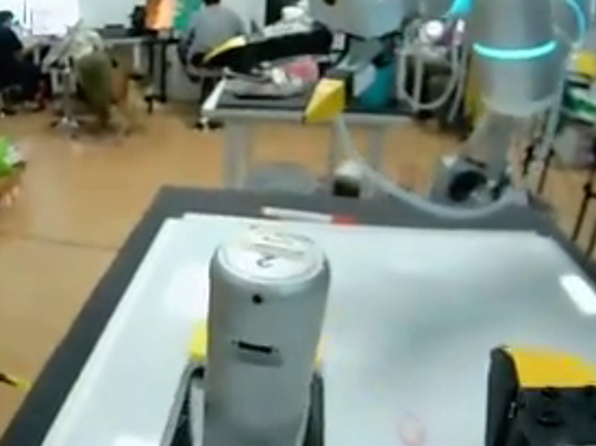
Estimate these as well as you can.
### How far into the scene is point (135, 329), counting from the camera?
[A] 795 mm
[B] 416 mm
[B]

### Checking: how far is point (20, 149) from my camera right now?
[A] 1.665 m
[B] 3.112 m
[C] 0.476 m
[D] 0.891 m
[B]

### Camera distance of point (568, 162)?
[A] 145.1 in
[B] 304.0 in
[A]

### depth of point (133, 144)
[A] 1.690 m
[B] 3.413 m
[B]

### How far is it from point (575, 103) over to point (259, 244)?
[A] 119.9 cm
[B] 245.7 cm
[B]

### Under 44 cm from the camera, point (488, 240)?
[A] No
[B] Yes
[A]

